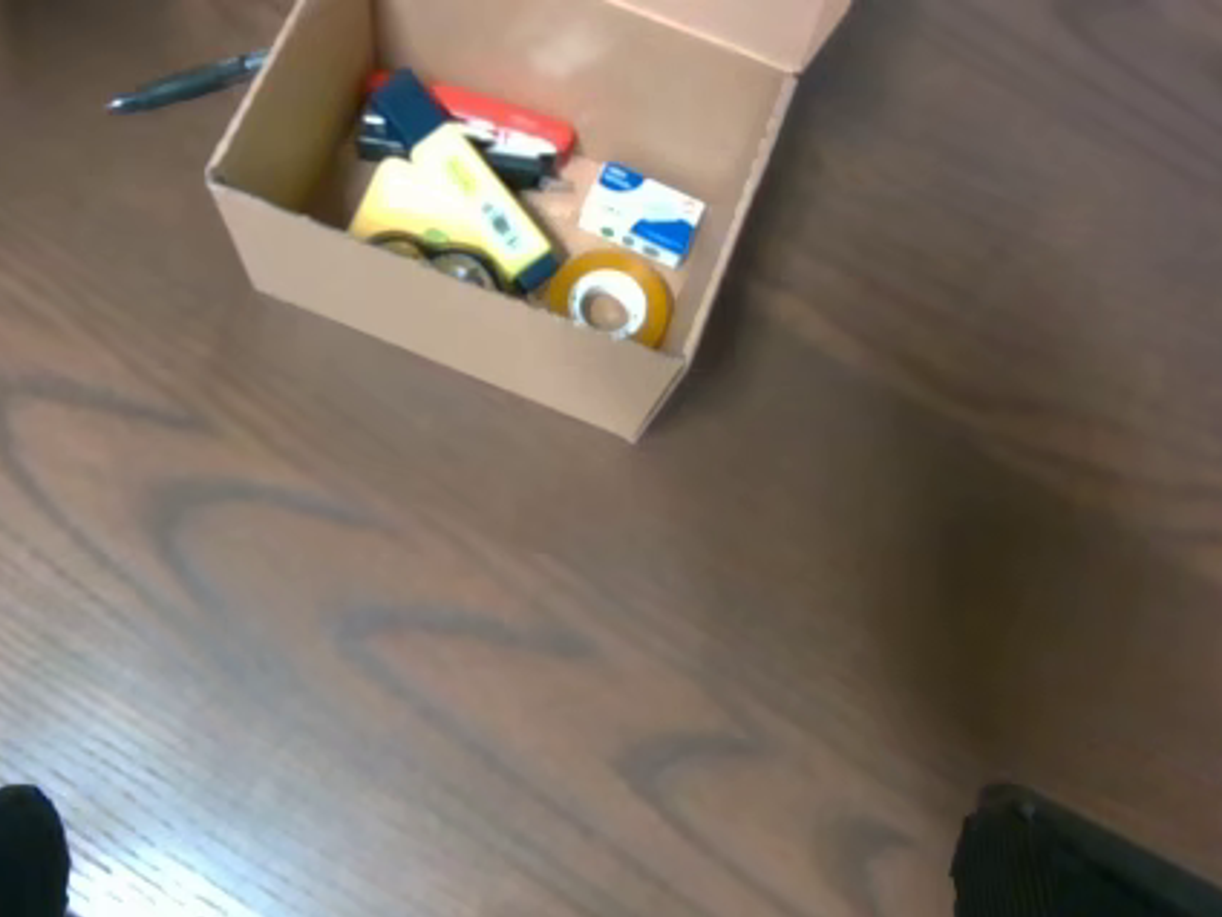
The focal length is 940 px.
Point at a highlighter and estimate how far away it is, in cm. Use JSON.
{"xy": [442, 157], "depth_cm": 41.7}
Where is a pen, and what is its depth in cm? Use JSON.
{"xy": [188, 85], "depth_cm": 44.7}
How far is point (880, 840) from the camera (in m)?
0.401
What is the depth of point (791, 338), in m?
0.449
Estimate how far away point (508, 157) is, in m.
0.434
